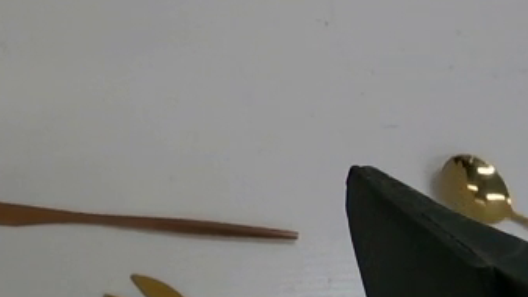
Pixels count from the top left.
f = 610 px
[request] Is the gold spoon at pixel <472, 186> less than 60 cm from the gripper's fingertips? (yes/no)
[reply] Yes
